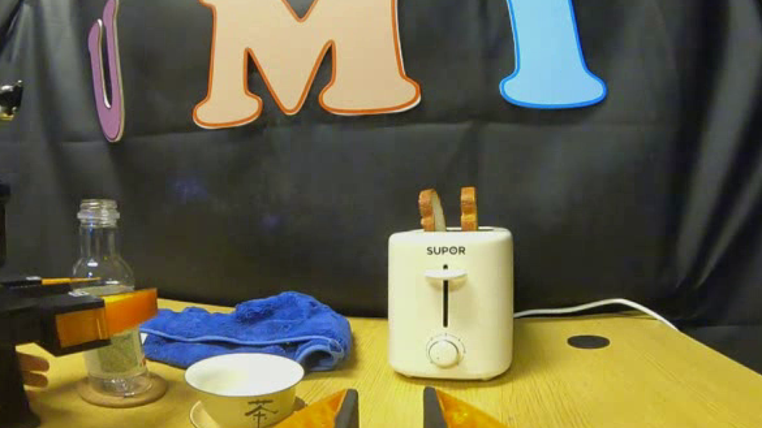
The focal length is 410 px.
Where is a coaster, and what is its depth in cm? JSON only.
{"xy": [90, 394], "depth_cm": 28.4}
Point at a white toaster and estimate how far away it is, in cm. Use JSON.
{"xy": [450, 264], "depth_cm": 38.4}
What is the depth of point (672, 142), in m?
0.530
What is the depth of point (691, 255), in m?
0.535
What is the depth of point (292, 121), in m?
0.628
